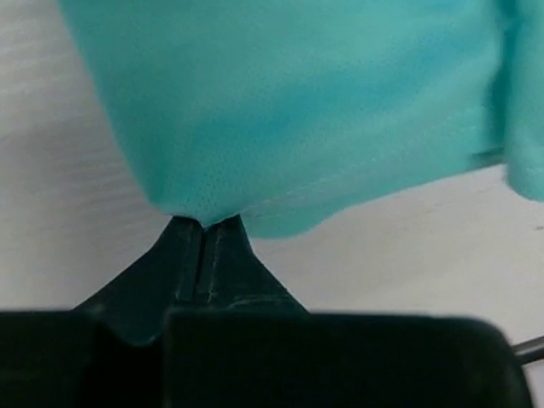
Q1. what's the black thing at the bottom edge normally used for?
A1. gripping and picking things up

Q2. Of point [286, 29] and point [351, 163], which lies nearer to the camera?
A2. Point [286, 29], it seems.

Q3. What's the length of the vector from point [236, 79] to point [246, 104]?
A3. Just about 0.007 m.

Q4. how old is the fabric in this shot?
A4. Can't tell the fabric's age from a photo.

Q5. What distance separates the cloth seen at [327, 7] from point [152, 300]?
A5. My estimate is 0.085 m.

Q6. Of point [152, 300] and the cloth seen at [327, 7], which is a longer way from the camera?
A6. The cloth seen at [327, 7] lies farther out.

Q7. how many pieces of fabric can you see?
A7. Looks like just one.

